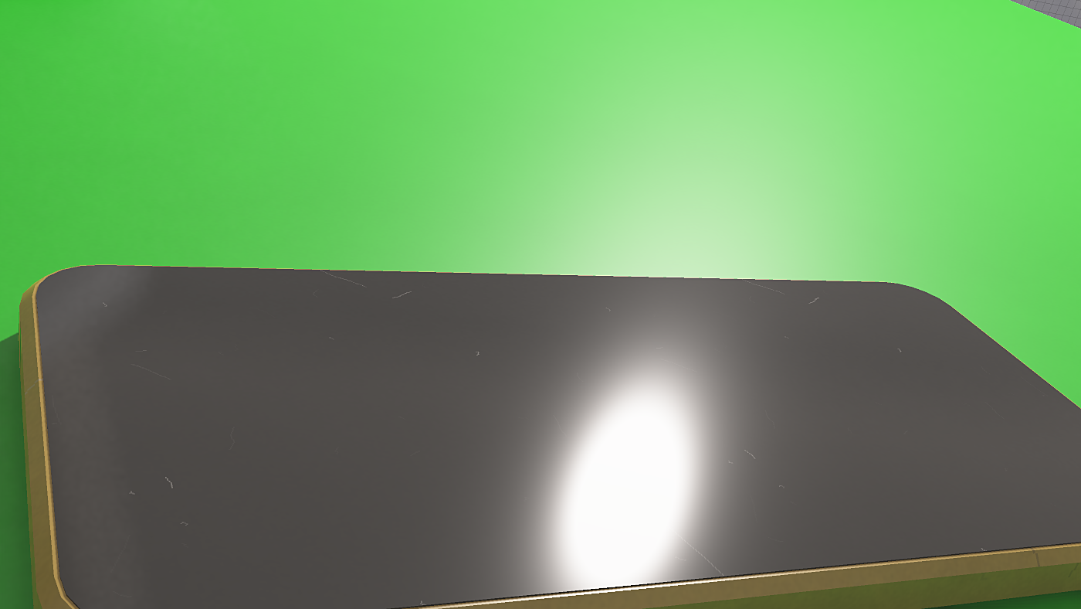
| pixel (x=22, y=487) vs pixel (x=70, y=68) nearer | pixel (x=22, y=487) |
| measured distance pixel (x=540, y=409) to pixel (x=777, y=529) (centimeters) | 3.4 |
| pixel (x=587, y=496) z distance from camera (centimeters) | 15.0 |
